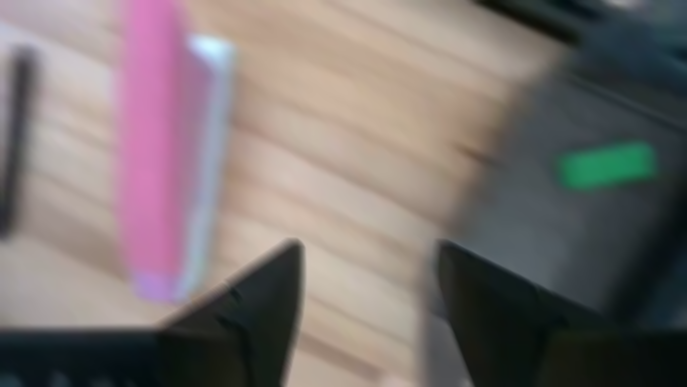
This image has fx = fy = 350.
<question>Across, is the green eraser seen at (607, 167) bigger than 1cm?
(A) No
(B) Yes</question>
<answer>B</answer>
